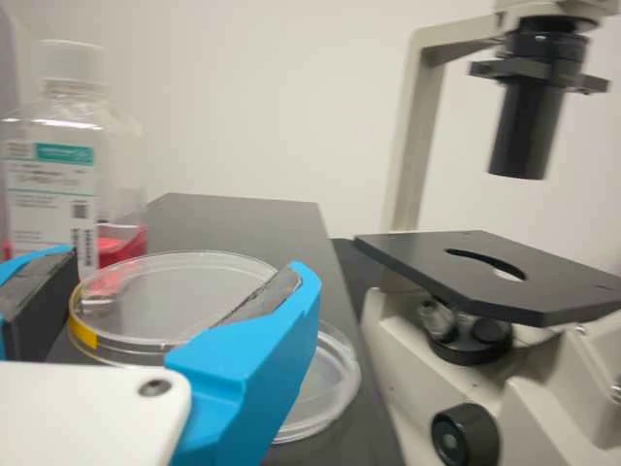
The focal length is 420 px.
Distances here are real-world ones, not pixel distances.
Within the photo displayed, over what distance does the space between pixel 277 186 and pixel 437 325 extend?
2.418 feet

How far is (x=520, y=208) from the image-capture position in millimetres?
1079

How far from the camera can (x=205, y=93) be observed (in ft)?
3.228

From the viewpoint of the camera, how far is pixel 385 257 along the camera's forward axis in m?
0.375

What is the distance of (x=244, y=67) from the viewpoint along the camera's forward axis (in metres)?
0.973

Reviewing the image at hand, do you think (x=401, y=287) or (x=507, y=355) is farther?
(x=401, y=287)

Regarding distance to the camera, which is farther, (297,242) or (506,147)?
(297,242)

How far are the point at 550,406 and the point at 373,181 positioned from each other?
802mm

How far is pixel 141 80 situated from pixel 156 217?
1.915 ft

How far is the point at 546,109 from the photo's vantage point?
32.9 cm

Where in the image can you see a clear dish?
[166,301]

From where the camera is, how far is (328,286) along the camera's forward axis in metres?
0.351

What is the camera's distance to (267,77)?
3.220 feet

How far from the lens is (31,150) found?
27.2 cm

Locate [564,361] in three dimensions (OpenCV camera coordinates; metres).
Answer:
(0.174, 0.090, 0.295)

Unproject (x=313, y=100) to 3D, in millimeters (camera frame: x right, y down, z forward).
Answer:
(7, -310, 1000)

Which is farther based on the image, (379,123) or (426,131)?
(379,123)

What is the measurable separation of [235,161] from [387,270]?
67.6 cm
